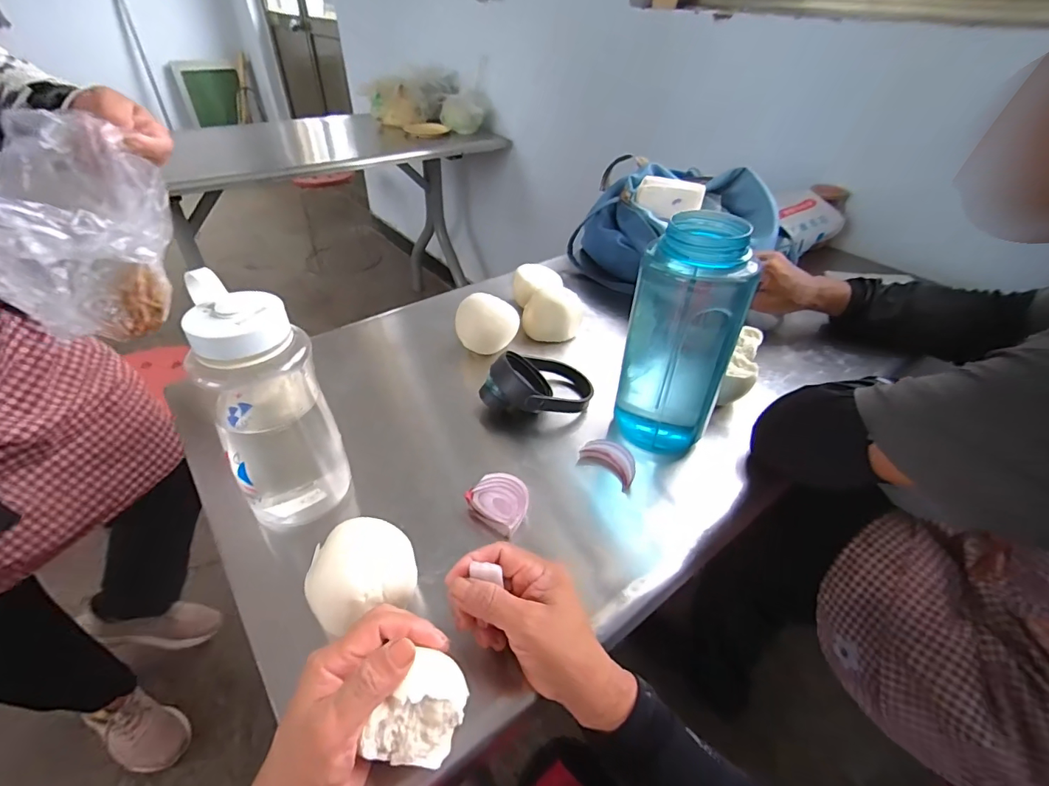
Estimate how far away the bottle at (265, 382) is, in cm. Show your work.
Opposite edges: (206, 267), (320, 517)
Physical size ≈ 23.8 cm
Apparent size = sqrt((320 - 206)^2 + (517 - 267)^2) = 275 px
Focal length ≈ 480 px
Distance = focal length * physical size / apparent size = 480 * 23.8 / 275 = 41.5 cm
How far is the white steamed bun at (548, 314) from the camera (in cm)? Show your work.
Opposite edges: (521, 314), (583, 314)
Physical size ≈ 8.9 cm
Apparent size = 583 - 521 = 62 px
Distance = focal length * physical size / apparent size = 480 * 8.9 / 62 = 68.9 cm
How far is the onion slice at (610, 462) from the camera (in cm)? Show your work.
Opposite edges: (579, 449), (632, 483)
Physical size ≈ 6.6 cm
Apparent size = sqrt((632 - 579)^2 + (483 - 449)^2) = 63 px
Distance = focal length * physical size / apparent size = 480 * 6.6 / 63 = 50.3 cm
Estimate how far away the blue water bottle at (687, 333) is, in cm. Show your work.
Opposite edges: (718, 211), (645, 450)
Physical size ≈ 24.8 cm
Apparent size = sqrt((718 - 645)^2 + (450 - 211)^2) = 250 px
Distance = focal length * physical size / apparent size = 480 * 24.8 / 250 = 47.6 cm
